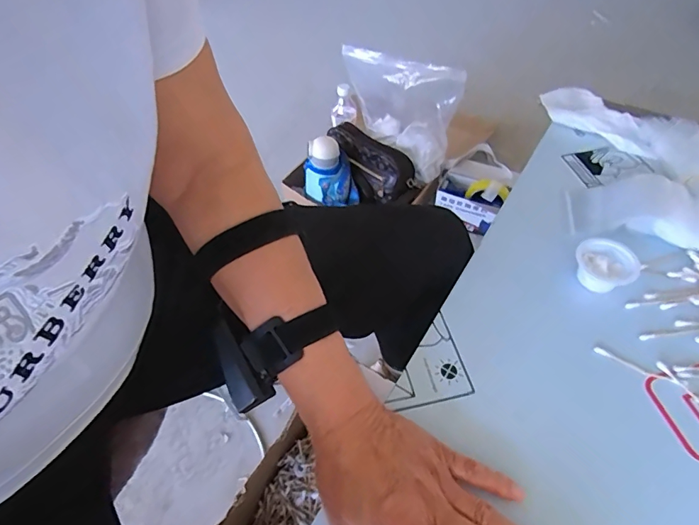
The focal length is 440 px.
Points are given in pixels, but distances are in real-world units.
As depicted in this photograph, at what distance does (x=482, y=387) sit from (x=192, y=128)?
297mm

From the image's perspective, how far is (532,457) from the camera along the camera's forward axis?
1.108 feet

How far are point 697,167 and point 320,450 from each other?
20.25 inches

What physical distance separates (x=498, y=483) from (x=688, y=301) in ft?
0.844

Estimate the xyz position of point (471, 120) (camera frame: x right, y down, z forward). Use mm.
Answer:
(350, -409, 1276)

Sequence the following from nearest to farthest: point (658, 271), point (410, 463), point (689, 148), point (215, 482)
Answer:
point (410, 463) < point (658, 271) < point (689, 148) < point (215, 482)

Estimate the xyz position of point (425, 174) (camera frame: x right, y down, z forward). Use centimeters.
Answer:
(18.8, -21.6, 109.2)

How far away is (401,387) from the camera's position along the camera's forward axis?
1.226 ft

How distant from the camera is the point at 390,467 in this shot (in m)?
0.302

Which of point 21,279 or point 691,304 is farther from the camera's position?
point 691,304

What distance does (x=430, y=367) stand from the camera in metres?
0.386

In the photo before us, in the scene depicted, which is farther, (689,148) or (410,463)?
(689,148)

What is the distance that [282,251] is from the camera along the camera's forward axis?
1.021 feet

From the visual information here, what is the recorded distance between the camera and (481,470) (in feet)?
1.027

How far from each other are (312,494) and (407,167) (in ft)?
2.357

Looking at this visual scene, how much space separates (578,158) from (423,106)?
527 mm

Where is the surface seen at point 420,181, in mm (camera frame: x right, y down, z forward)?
(172, -196, 1070)

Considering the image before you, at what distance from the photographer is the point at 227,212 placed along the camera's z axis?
30.3cm

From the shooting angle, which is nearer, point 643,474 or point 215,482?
point 643,474

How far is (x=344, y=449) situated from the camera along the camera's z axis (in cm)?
30.2

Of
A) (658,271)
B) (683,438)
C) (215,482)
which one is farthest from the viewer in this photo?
(215,482)

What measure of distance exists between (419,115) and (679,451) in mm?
856

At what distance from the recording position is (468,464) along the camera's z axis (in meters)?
0.315
